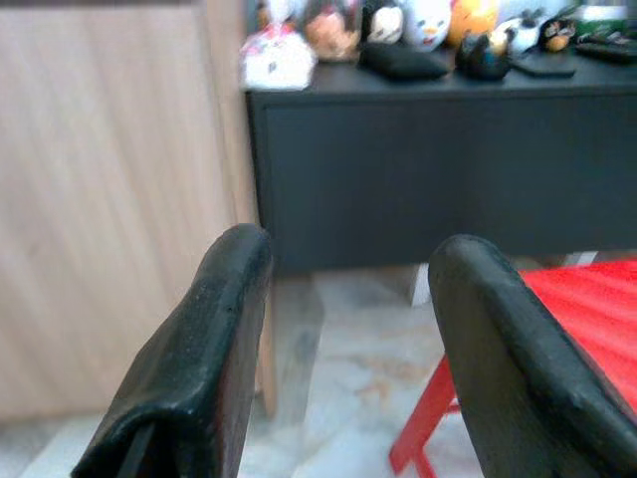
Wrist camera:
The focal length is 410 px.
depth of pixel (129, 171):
46.1 centimeters
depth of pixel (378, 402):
83.1 centimeters
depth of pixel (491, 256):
9.0 centimeters
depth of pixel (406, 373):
88.6 centimeters
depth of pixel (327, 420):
79.9 centimeters
